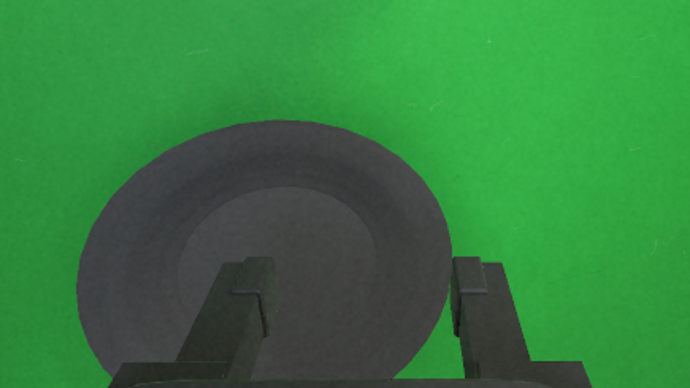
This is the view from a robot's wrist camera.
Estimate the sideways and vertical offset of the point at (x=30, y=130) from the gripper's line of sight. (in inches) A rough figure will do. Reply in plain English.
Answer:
Lining up the fingers on the point at (x=30, y=130) means moving them 6 inches left and 1 inch up.
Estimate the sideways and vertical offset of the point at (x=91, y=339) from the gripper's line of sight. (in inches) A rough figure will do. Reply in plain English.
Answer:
Lining up the fingers on the point at (x=91, y=339) means moving them 5 inches left and 3 inches down.
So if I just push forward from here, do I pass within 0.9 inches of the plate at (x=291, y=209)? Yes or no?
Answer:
no
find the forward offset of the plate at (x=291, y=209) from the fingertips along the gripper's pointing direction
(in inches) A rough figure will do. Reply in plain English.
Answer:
The gripper's remaining advance to be level with the plate at (x=291, y=209) is 3 inches.
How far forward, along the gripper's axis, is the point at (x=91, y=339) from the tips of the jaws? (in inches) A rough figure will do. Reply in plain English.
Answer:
The gripper's remaining advance to be level with the point at (x=91, y=339) is 2 inches.
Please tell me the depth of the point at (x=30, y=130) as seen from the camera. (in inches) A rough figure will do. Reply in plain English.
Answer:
In this image, the depth of the point at (x=30, y=130) is roughly 8 inches.
